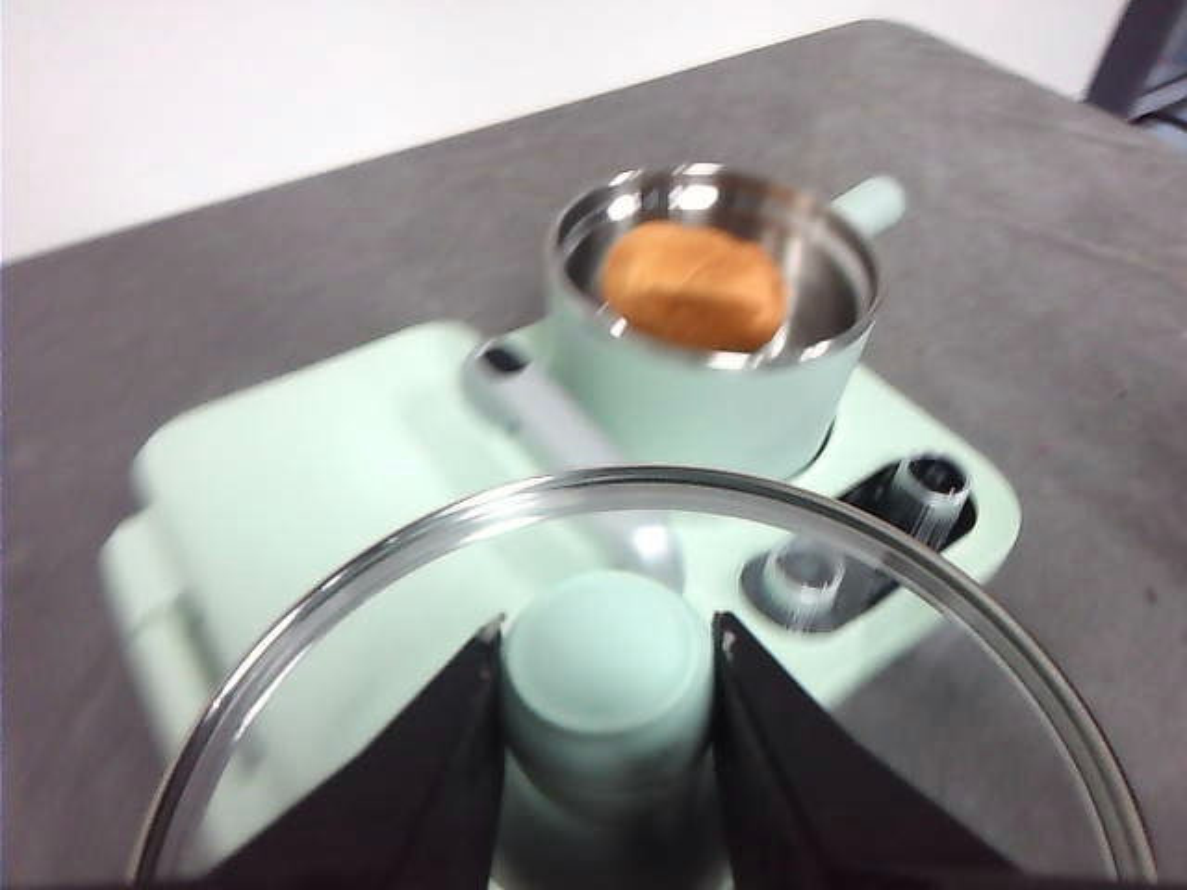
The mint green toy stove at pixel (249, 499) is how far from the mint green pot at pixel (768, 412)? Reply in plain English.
roughly 223 mm
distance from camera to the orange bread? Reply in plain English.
391 mm, roughly.
